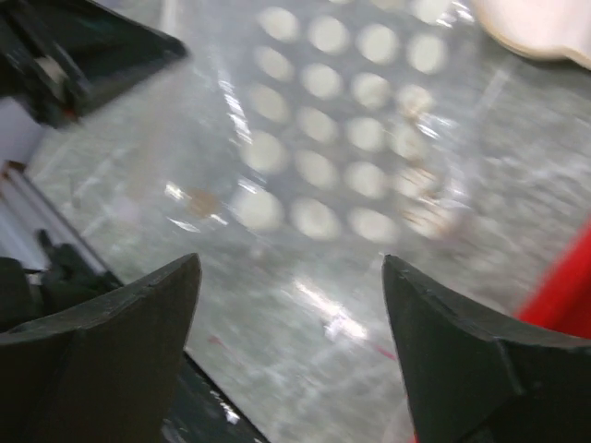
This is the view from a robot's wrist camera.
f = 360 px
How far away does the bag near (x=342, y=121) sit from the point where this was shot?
34.1 cm
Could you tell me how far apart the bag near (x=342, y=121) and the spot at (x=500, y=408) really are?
30.6 cm
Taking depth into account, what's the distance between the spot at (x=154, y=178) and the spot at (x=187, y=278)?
32.9 cm
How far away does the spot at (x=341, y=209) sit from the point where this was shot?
32.8 cm
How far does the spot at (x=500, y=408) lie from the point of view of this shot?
6.2 cm
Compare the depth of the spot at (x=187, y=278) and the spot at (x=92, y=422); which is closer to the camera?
the spot at (x=92, y=422)
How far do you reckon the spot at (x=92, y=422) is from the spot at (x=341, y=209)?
26.9 cm
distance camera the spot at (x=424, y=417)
9.7 cm
